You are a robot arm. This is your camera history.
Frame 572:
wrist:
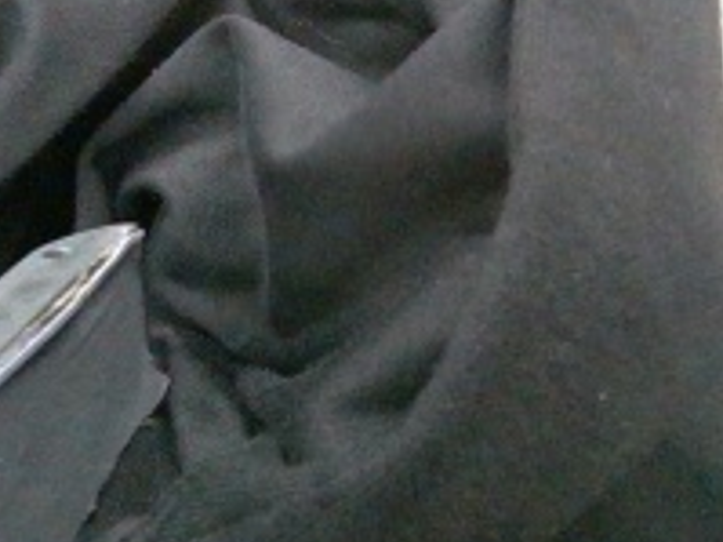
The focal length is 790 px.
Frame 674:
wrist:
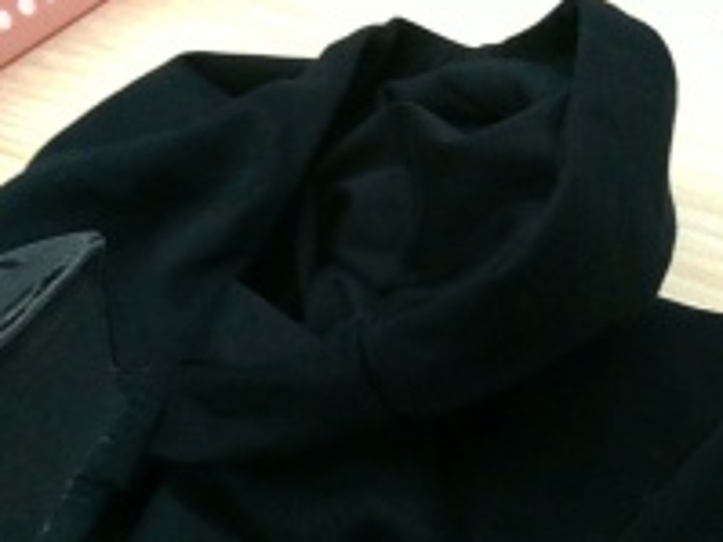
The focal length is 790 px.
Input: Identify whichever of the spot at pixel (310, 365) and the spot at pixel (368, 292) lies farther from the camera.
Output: the spot at pixel (368, 292)
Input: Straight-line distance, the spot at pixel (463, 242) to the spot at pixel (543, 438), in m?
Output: 0.042 metres
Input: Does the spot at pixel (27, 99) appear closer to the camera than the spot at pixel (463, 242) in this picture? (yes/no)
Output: no
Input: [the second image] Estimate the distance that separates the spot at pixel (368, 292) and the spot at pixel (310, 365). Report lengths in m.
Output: 0.040 metres
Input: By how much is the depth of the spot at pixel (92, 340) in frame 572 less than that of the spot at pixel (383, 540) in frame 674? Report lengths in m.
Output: 0.047 metres
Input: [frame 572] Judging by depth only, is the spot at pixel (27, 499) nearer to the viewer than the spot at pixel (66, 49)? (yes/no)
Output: yes
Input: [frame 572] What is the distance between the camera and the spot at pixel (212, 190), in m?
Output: 0.130 metres
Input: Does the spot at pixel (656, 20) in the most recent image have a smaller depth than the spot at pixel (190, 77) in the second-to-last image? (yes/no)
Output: no
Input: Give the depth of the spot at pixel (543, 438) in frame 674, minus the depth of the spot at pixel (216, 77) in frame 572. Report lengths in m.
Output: 0.024 metres
